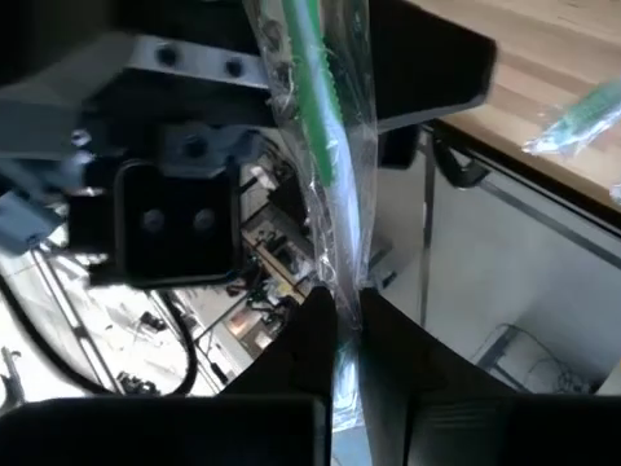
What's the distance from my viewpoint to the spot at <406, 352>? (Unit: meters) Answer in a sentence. Seen from the camera, the spot at <406, 352> lies at a depth of 0.069 m.
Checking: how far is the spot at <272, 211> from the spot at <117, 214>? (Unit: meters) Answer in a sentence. Measured in 3D, the distance from the spot at <272, 211> to the spot at <117, 214> is 4.377 m.
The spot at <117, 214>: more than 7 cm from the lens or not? yep
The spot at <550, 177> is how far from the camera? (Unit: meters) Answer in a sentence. The distance between the lens and the spot at <550, 177> is 0.505 m.
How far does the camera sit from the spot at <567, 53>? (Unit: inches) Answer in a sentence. The estimated depth of the spot at <567, 53> from the camera is 15.2 in.
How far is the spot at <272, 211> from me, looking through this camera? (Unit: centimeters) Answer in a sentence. The estimated depth of the spot at <272, 211> from the camera is 450.9 cm.
